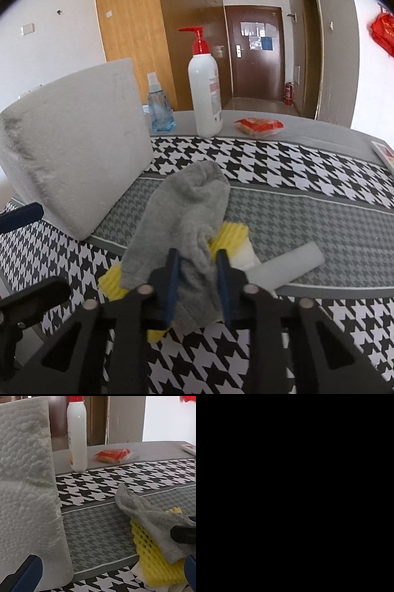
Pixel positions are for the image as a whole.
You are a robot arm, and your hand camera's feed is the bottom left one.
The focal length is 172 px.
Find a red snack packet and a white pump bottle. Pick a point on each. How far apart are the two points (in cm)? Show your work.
Red snack packet: at (113, 455), depth ≈ 38.5 cm
White pump bottle: at (77, 432), depth ≈ 30.2 cm
Offset in the image plane ≈ 7.3 cm
Depth offset = 38.5 − 30.2 = 8.3 cm
Straight-line distance = √(offset in the image plane² + depth offset²) = √(7.3² + 8.3²) = 11.1 cm
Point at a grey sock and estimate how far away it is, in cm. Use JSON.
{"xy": [150, 521], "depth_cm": 19.4}
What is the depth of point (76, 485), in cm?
30.9
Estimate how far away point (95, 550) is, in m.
0.194
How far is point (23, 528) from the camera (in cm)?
9.7
